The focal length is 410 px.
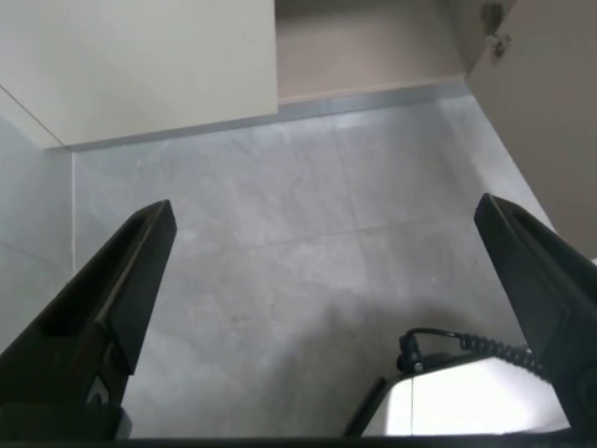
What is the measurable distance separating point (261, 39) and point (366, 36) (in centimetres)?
29.3

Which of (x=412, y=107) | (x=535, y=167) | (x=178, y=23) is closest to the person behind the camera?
(x=178, y=23)

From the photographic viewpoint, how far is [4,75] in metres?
0.528

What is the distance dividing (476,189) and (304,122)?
378mm

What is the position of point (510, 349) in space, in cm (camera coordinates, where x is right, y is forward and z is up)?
(26.2, 49.7, -15.4)

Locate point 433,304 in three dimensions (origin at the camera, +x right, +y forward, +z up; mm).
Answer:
(250, 751, -148)

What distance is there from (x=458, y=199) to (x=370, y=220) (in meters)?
0.186

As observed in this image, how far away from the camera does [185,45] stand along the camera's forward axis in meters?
0.549

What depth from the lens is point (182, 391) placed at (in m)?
0.691

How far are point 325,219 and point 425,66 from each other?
344mm

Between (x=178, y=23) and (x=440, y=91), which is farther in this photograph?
(x=440, y=91)

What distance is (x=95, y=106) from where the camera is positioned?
2.049ft

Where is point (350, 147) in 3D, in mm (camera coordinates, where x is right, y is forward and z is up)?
(107, 843, 158)

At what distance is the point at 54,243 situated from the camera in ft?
2.287

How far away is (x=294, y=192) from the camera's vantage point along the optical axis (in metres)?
0.809

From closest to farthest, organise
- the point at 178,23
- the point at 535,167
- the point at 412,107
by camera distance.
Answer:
the point at 178,23 < the point at 535,167 < the point at 412,107

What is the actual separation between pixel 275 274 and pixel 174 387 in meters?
0.261

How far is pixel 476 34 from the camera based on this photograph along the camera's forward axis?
71.8 centimetres

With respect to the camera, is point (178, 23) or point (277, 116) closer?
point (178, 23)

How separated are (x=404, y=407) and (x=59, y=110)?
0.643 meters

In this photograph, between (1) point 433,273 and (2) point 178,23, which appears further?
(1) point 433,273

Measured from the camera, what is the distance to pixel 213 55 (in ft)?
1.895

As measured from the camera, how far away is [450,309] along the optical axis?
749mm
